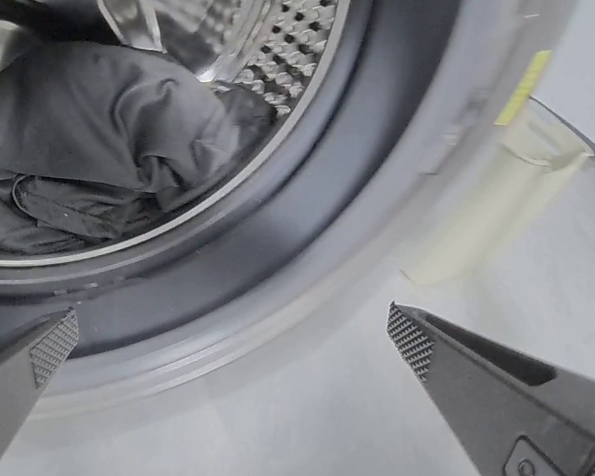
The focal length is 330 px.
(1) Distance from the surface at <202, 313> to the surface at <145, 212>?
A. 8.3 cm B. 5.3 cm
Solution: A.
(2) I want the depth gap: how far behind the surface at <39, 212> is the surface at <273, 407>?
A. 30.5 cm B. 64.6 cm C. 136.8 cm D. 289.7 cm
Solution: A.
(3) The surface at <114, 276> — depth?
A. 9.2 cm B. 44.1 cm C. 20.2 cm
Solution: C.
(4) Estimate depth: the surface at <13, 248>.
A. 17.4 cm B. 10.5 cm
Solution: A.
